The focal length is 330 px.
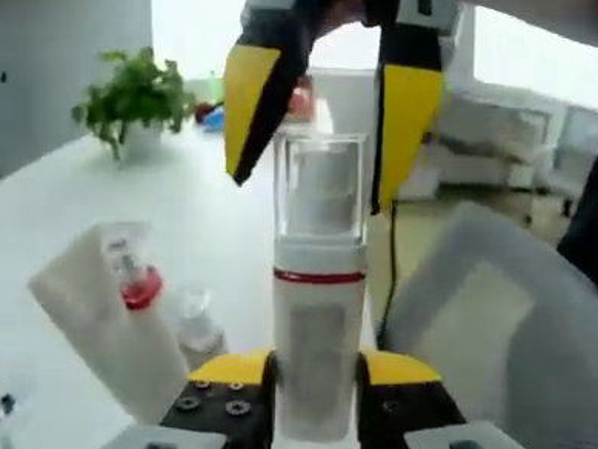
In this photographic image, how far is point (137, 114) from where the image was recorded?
2.583 feet

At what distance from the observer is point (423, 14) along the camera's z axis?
103mm

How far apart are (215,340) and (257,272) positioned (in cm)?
21.3

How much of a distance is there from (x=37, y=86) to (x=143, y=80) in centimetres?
244.0

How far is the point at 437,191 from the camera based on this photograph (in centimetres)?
236.9

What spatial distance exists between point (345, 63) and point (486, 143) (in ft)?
3.908

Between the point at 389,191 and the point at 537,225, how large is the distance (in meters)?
2.447

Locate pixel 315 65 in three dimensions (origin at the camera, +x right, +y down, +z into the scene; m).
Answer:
(0.125, -1.145, 2.165)

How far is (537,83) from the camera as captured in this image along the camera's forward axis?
2.060m

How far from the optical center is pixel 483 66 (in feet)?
6.726

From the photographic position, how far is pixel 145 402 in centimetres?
19.4

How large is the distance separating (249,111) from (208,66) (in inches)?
95.94

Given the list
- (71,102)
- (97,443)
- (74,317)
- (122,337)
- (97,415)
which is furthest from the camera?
(71,102)

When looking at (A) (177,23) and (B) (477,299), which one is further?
(A) (177,23)

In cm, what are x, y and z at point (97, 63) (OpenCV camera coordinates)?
(-164.3, -128.1, 205.3)

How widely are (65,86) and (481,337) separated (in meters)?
3.126

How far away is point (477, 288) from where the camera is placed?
249mm

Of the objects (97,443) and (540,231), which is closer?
(97,443)

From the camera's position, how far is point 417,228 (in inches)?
79.70

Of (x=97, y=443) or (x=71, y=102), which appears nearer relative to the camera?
(x=97, y=443)

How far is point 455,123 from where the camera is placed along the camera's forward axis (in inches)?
81.08

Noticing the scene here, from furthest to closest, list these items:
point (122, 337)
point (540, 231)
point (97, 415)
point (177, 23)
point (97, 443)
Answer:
point (177, 23) → point (540, 231) → point (97, 415) → point (97, 443) → point (122, 337)

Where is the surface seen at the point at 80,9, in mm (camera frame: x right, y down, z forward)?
(-1803, -1730, 1798)
